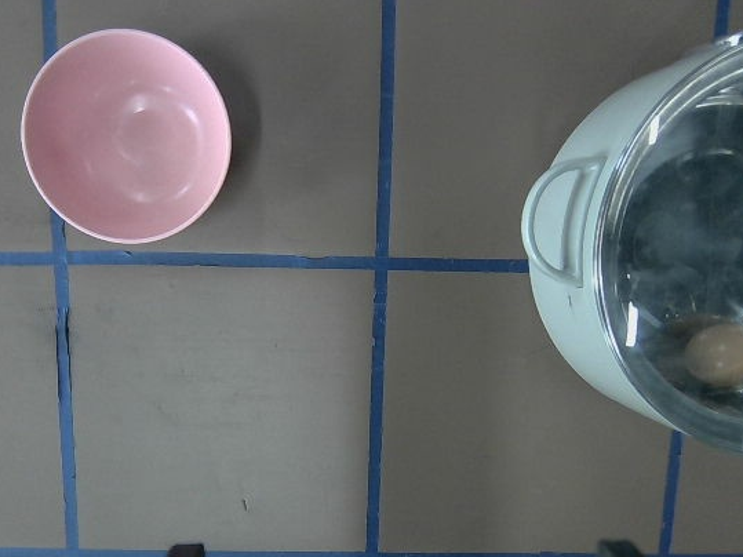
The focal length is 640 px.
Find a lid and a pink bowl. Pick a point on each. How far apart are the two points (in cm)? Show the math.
Lid: at (691, 235), depth ≈ 44.7 cm
Pink bowl: at (124, 117), depth ≈ 45.4 cm
Difference across the image ≈ 40.9 cm
Depth difference = 45.4 − 44.7 = 0.7 cm
Total distance = √(difference across the image² + depth difference²) = √(40.9² + 0.7²) = 40.9 cm
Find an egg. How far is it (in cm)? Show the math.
Location: (727, 353)
Opposite edges: (731, 324), (731, 386)
Span in pixels = 386 − 324 = 62 px
Physical span ≈ 4.3 cm
Distance = focal length × physical span / span in pixels = 640 × 4.3 / 62 = 44.4 cm
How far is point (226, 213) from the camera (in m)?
0.474
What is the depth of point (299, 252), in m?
0.479
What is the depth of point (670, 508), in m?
0.515
